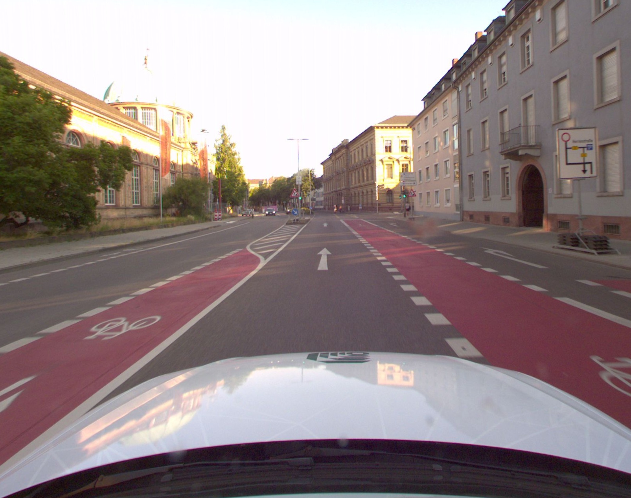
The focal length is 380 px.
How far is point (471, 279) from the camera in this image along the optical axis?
7.51m

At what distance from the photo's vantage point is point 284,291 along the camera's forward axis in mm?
6816

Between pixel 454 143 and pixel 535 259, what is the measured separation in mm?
24090

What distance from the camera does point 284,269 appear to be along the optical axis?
9.25 meters

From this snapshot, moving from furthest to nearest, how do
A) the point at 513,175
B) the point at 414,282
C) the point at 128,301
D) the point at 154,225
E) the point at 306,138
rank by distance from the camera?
the point at 306,138, the point at 154,225, the point at 513,175, the point at 414,282, the point at 128,301

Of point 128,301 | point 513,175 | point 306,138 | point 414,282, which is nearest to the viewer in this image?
point 128,301

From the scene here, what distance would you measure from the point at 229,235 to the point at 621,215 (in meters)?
18.2

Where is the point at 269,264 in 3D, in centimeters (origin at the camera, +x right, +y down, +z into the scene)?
(-117, 36, 1001)

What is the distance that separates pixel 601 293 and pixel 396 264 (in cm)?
424

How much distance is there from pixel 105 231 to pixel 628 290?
24.9 m

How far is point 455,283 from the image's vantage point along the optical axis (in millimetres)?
7139

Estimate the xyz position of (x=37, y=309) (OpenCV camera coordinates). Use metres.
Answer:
(-4.39, 0.92, 6.42)

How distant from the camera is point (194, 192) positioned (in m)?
42.8

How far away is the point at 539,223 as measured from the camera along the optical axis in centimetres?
2081

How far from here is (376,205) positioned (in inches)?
2813

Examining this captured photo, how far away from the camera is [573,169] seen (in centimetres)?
1136

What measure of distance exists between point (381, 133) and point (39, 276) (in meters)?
66.9

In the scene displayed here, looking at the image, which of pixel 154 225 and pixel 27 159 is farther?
pixel 154 225

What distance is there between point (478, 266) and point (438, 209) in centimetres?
2922

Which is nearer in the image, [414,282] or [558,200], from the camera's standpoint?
[414,282]

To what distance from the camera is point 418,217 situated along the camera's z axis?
37.9m

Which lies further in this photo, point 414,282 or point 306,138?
point 306,138

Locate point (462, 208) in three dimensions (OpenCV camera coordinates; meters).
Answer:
(11.95, -3.23, 30.10)
